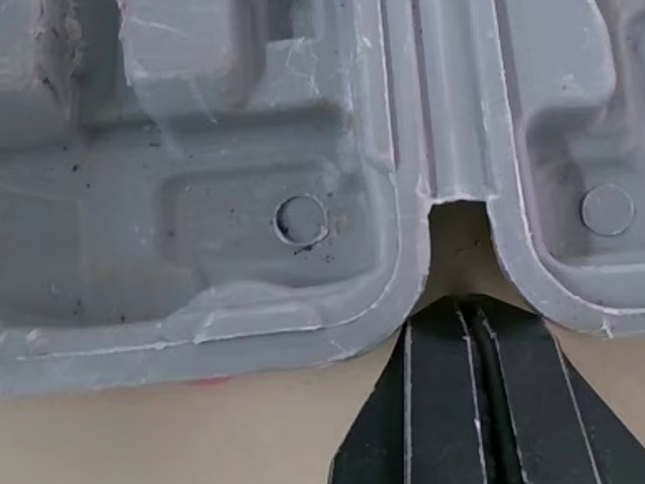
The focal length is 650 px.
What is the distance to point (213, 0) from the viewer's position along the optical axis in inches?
3.72

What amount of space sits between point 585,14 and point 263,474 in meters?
0.083

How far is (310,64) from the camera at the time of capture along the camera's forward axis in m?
0.100

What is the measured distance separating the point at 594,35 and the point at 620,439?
2.10 inches

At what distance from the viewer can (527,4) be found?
85 mm

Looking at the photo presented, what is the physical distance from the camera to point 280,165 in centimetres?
10.6

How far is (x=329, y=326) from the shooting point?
0.262ft

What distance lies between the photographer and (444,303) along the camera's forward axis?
0.085 metres

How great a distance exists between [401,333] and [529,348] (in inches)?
0.64

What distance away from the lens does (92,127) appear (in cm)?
11.2

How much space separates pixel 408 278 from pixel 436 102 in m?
0.023

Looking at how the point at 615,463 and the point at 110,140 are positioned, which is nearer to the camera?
the point at 615,463

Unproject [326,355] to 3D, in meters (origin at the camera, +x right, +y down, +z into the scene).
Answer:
(0.001, 0.014, 0.079)

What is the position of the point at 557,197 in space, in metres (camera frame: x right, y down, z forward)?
(0.036, -0.007, 0.096)

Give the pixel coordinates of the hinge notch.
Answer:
(459, 230)

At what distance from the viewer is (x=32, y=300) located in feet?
0.355

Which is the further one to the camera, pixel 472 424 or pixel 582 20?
pixel 582 20

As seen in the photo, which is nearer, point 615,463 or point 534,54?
point 615,463
